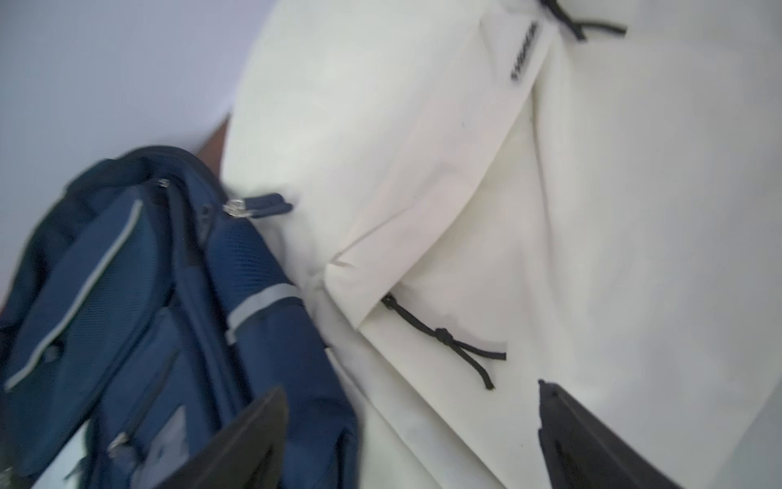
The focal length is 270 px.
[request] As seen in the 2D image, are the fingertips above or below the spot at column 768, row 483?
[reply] above
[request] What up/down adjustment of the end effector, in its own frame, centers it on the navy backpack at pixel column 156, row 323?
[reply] 6.3 cm down
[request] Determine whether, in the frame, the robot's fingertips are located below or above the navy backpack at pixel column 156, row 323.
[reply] below
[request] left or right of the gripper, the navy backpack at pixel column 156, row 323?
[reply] left
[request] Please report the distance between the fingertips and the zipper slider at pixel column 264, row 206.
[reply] about 18.8 cm
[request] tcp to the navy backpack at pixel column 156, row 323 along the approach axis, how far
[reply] about 10.6 cm
